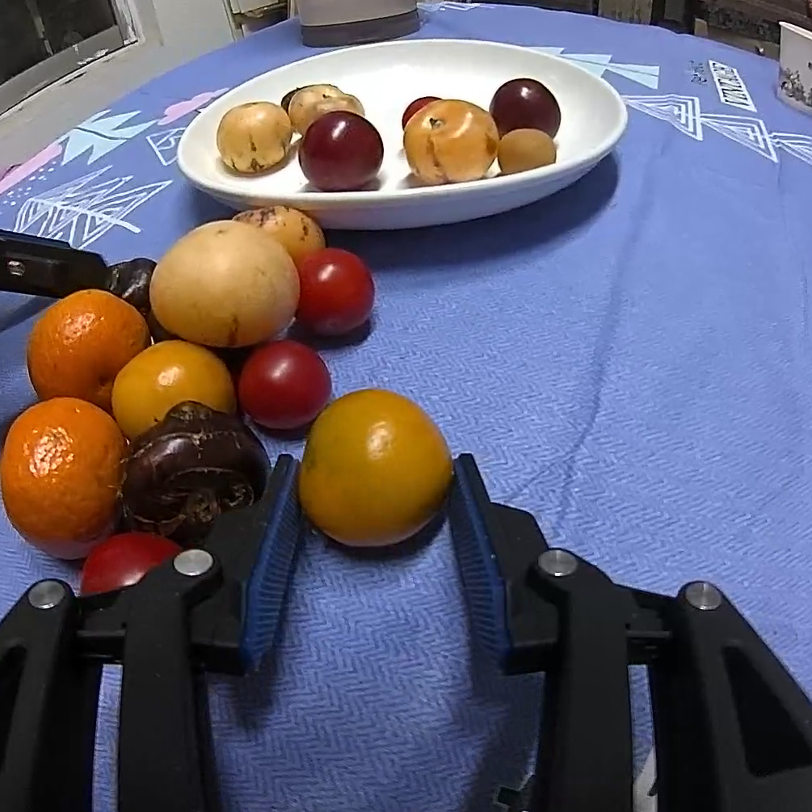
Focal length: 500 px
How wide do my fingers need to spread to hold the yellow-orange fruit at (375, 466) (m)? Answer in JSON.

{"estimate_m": 0.034}

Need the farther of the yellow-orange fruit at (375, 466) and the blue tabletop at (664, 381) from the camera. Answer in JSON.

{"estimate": "blue tabletop"}

